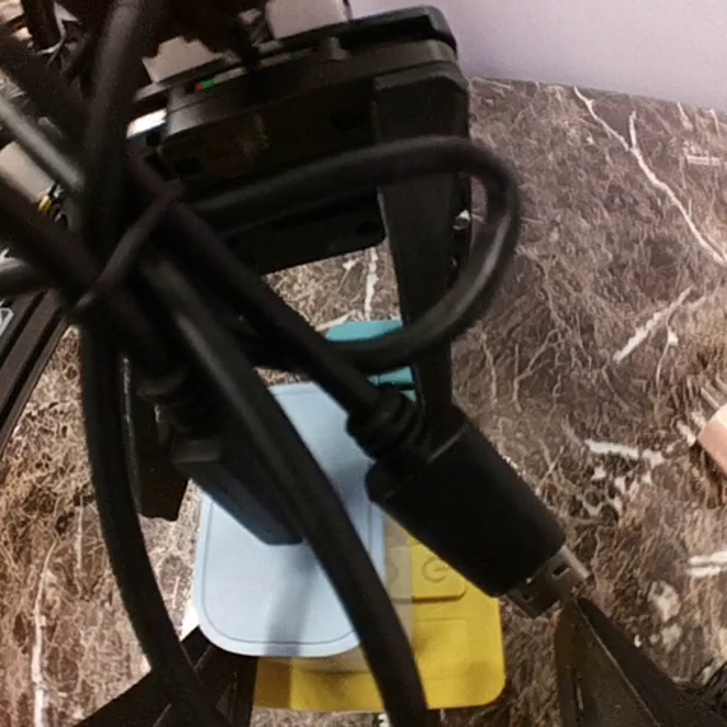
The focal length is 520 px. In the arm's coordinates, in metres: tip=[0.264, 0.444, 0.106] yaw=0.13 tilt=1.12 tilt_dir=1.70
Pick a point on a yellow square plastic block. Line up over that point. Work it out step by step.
Yellow square plastic block: at (456, 636)
Where the gripper would land: (408, 631)
Error right in the image ≈ 0.010 m
Error up in the image ≈ -0.001 m
Image right, in the arm's axes = (cos(yaw), sin(yaw)) = (cos(0.13), sin(0.13)) = (0.992, 0.130)
Image up, in the arm's axes = (-sin(yaw), cos(yaw)) = (-0.130, 0.992)
Move = error right · image right + error up · image up = 0.010 · (0.992, 0.130) + (-0.001) · (-0.130, 0.992) = (0.010, 0.000) m
Target = tip + move = (0.264, 0.444) + (0.010, 0.000) = (0.274, 0.444) m
Length of the move = √(0.010² + 0.000²) = 0.010 m
Lined up to begin with (within 0.02 m)? 0.010 < 0.02, so yes
